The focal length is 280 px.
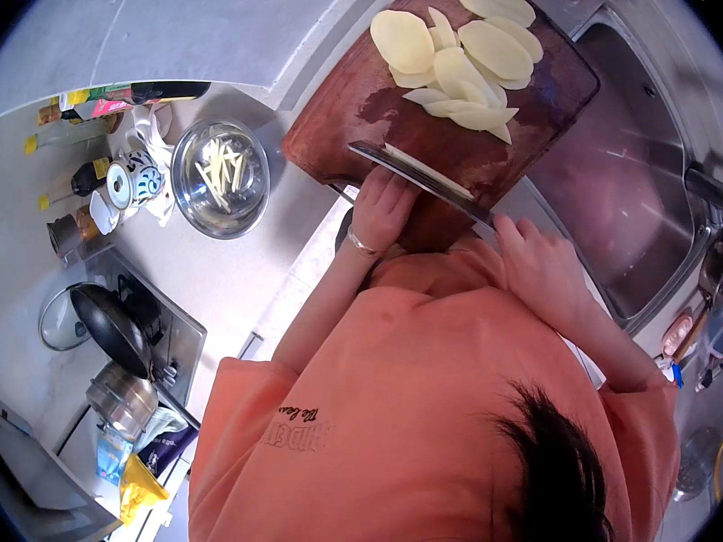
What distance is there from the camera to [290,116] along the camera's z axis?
13.10 inches

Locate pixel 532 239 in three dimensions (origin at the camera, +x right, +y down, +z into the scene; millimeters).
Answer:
(154, -29, 215)

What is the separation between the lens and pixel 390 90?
27.8cm

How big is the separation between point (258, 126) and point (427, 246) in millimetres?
295

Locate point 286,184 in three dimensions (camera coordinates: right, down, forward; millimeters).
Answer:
(-110, -128, 385)

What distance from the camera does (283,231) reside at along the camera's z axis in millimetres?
428

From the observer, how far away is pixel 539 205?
34.4cm

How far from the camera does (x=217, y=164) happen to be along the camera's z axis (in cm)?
37.6

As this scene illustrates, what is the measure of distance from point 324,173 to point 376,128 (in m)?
0.089

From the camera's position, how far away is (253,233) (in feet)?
1.441

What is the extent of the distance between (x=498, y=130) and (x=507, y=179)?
6.4 centimetres

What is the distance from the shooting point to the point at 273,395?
0.858ft

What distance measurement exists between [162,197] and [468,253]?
551 mm

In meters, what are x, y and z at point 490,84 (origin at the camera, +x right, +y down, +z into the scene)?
(0.148, -0.215, 0.240)

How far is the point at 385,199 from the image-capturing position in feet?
0.935

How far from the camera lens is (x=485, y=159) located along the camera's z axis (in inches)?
11.75
